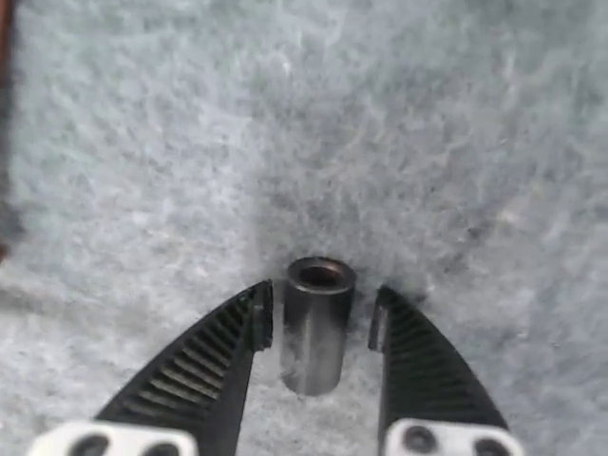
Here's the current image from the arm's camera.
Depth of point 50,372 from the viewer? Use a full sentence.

In this image, the depth of point 50,372 is roughly 14.1 centimetres.

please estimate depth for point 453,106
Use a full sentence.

Point 453,106 appears at a camera distance of 10.2 centimetres.

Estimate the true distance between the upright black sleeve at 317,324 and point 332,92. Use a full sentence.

The segment joining the upright black sleeve at 317,324 and point 332,92 has a length of 5.7 centimetres.

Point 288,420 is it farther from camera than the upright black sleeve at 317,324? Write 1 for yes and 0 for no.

1

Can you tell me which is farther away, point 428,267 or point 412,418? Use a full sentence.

Between point 428,267 and point 412,418, the object deeper in the scene is point 428,267.

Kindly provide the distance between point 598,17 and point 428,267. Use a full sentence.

A string stretched from point 598,17 to point 428,267 would measure 6.9 centimetres.

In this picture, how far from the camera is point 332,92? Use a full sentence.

The scene depth at point 332,92 is 10.2 centimetres.

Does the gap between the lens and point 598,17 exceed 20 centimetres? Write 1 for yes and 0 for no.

0

